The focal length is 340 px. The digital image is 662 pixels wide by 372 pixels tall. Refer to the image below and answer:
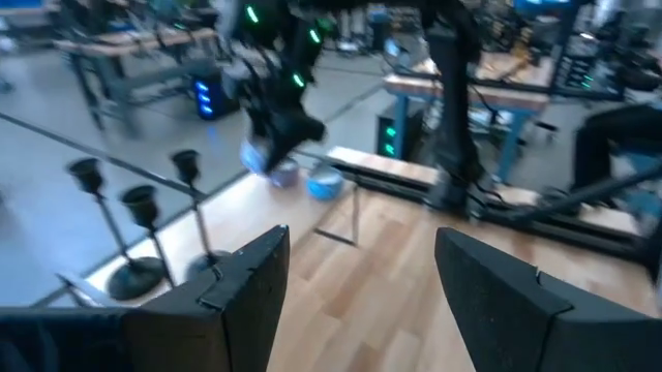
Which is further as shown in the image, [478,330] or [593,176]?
[593,176]

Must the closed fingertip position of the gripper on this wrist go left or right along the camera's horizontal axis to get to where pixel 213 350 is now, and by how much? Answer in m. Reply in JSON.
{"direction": "left", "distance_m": 0.030}

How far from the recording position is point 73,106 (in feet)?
12.79

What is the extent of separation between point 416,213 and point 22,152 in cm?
368.0

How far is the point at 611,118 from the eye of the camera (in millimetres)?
2191

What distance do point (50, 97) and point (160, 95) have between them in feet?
4.95

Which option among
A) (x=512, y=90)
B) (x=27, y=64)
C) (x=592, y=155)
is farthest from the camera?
(x=27, y=64)

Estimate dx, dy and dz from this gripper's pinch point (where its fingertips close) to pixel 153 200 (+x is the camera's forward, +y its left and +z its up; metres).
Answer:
(0.176, 0.164, 0.009)

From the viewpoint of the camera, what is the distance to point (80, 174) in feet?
1.07

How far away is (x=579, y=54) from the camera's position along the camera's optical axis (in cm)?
183.3

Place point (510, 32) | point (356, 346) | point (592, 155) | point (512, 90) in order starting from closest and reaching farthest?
1. point (356, 346)
2. point (512, 90)
3. point (510, 32)
4. point (592, 155)

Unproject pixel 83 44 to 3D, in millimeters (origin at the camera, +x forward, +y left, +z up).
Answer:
(2911, 2193, 1268)

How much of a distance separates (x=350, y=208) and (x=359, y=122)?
2.77 m

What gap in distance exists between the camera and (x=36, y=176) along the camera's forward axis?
2.61 m

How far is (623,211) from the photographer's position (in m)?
0.79

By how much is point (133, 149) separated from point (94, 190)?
10.256 ft

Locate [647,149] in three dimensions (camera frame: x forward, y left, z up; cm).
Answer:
(209.7, -198.5, 25.3)

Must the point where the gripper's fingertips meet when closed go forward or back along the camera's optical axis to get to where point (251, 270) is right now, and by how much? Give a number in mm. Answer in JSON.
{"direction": "back", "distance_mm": 36}

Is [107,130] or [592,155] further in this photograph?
[107,130]

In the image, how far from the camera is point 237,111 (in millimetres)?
3852

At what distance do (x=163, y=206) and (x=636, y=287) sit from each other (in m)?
2.38

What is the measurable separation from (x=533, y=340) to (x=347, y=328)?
51.4cm

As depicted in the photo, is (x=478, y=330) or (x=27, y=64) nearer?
(x=478, y=330)

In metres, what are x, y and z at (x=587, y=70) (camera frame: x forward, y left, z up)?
(1.817, -1.392, 0.650)

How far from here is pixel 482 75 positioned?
65.30 inches

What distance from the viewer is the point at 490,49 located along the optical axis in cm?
189.5

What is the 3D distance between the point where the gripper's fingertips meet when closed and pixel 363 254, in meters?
0.58
